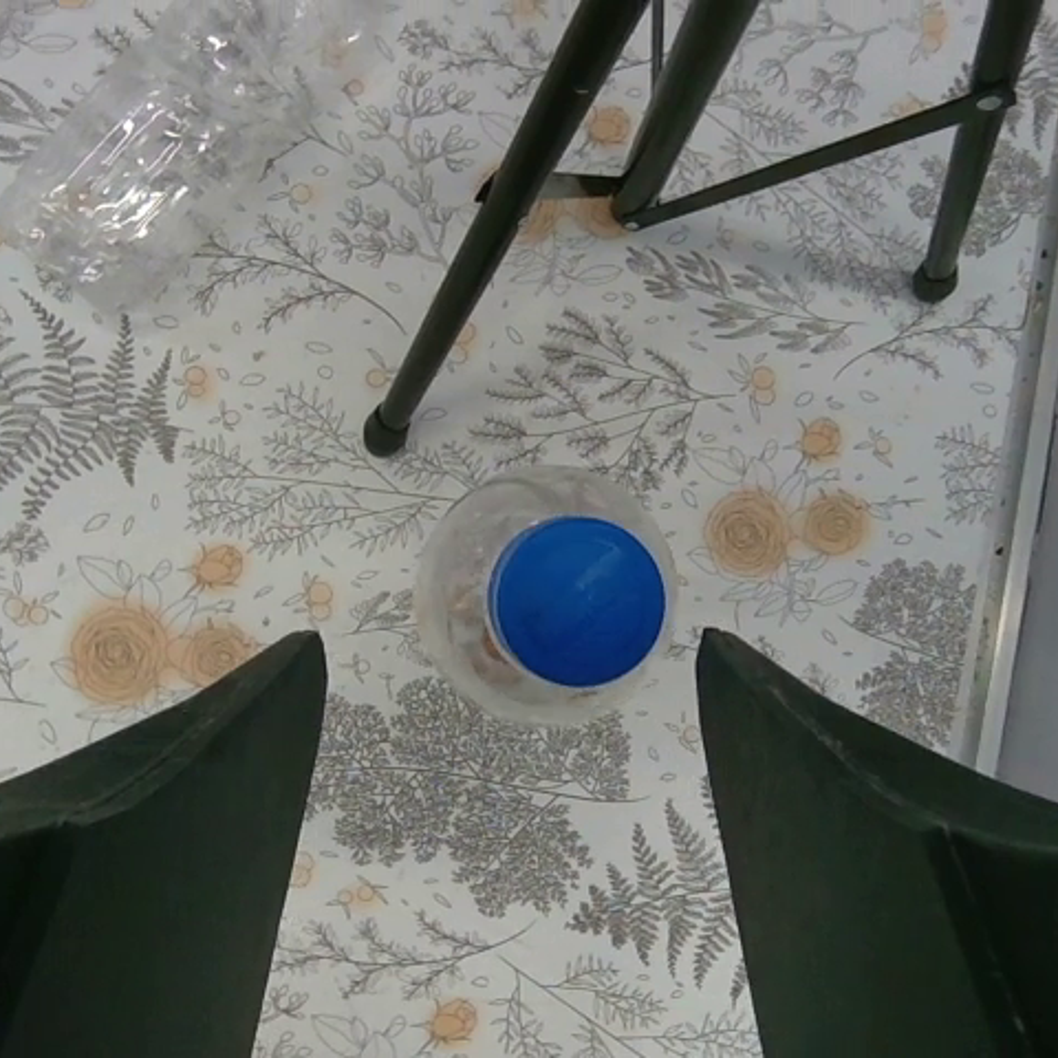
Is the blue cap small enough across to fit a 4 cm opening?
Yes.

Say which is nearer to the lens: the blue cap or the bottle seen at (x=137, y=175).
Comparing the blue cap and the bottle seen at (x=137, y=175), the smaller distance from the camera belongs to the blue cap.

